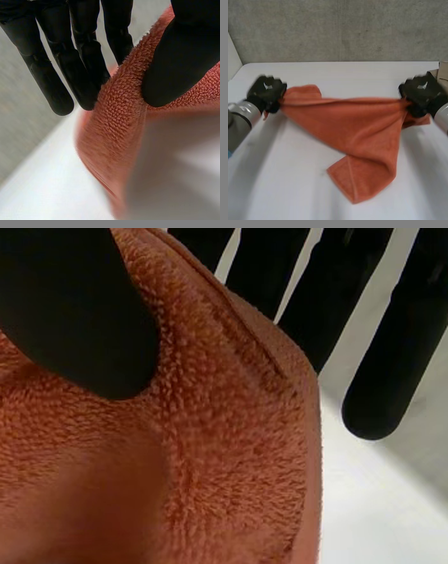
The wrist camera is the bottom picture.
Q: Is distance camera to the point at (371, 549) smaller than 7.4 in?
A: no
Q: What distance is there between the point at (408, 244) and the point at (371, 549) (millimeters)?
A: 379 mm
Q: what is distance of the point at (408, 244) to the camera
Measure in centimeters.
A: 61.0 cm
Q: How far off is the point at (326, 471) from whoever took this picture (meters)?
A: 0.485 m
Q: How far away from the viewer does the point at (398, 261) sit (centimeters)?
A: 61.7 cm
